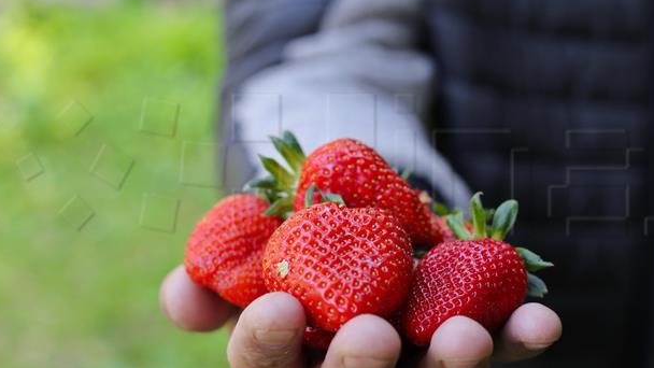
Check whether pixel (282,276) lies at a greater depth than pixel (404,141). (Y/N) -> N
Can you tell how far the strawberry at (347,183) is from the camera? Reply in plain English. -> The camera is separated from the strawberry at (347,183) by 36.4 centimeters.
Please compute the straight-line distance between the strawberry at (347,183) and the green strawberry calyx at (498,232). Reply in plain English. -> The direct distance between the strawberry at (347,183) and the green strawberry calyx at (498,232) works out to 4.6 centimeters.
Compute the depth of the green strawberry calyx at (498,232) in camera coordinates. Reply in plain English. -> The camera sees the green strawberry calyx at (498,232) at a depth of 36.9 centimeters.
